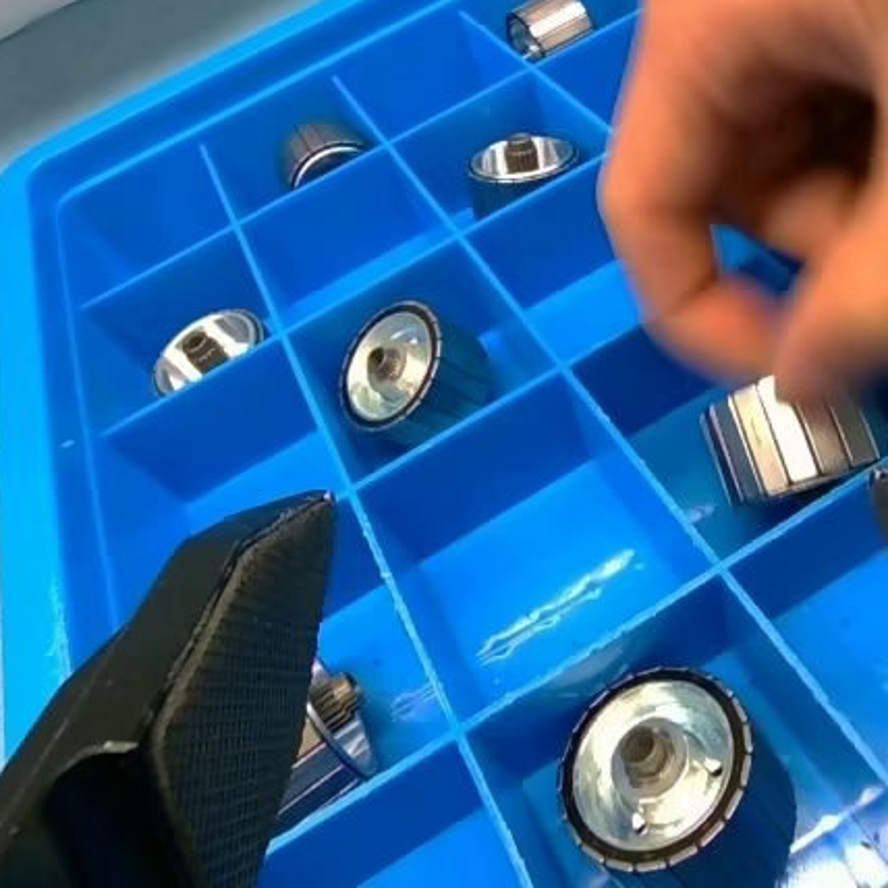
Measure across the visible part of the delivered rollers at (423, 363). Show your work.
Physical size ≈ 3.8 cm
Edge pixels: (346, 410), (472, 334)
Size in pixels = √((472 - 346)² + (410 - 334)²) = 147 px
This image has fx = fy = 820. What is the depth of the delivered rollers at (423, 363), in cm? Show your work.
Distance = focal length · physical size / size in pixels = 820 · 3.8 / 147 = 21.2 cm
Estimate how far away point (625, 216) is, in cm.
14.8
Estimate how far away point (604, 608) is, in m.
0.183
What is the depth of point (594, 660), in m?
0.144
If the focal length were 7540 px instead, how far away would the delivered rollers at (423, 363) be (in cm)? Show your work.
Distance = focal length · physical size / size in pixels = 7540 · 3.8 / 147 = 194.9 cm
